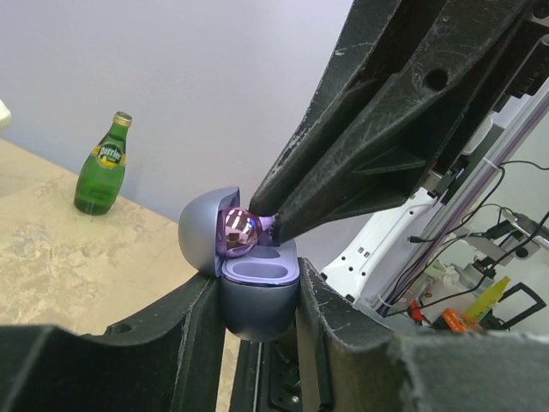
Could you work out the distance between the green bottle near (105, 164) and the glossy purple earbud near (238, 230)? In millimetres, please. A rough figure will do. approx 524mm
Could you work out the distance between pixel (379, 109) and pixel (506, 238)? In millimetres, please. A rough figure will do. approx 778mm
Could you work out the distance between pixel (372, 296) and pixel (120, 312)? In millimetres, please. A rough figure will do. approx 581mm
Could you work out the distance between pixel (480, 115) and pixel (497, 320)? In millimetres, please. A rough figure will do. approx 2120mm
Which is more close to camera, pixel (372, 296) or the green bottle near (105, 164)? The green bottle near (105, 164) is closer to the camera.
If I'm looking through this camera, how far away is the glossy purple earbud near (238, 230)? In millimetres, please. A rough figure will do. 118mm, roughly.
